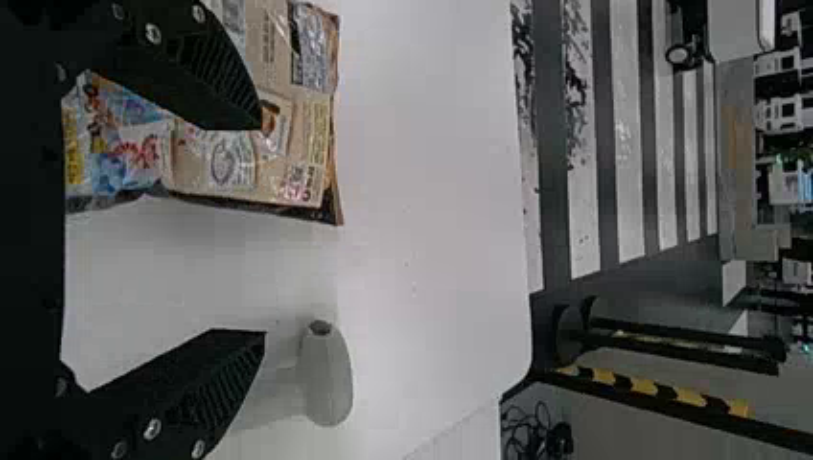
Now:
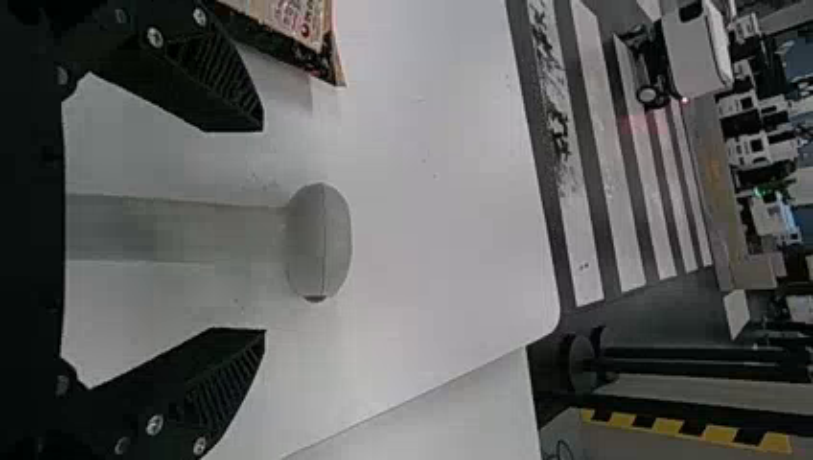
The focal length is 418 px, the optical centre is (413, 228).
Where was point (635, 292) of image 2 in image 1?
[632, 263]
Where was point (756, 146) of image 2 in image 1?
[787, 110]
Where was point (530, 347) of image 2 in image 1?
hidden
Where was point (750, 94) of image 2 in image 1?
[793, 53]
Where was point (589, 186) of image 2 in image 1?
[600, 157]
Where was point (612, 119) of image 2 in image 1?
[635, 83]
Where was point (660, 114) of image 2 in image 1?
[689, 76]
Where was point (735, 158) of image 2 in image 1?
[762, 121]
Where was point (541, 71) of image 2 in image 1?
[565, 35]
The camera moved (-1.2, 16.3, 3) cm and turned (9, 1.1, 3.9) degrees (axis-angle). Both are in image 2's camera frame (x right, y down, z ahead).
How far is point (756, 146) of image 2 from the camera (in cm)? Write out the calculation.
In image 1: (787, 110)
Lens distortion: small
Corrected for the turn = (787, 110) rotated by (-9, -1.1, -3.9) degrees = (754, 156)
Parallax in y = 156 - 146 = 10 px
Pixels from centre = 156 - 228 = -72 px
Depth = (focal length * move down - pixels from centre * move ahead) / parallax = (418 * 16.3 - (-72) * 3) / 10 = (6813.4 - (-216)) / 10 = 7029.4 / 10 = 702.9 cm
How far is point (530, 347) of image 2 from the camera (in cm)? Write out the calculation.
In image 1: hidden, so can't triangulate
Depth: about 188.1 cm
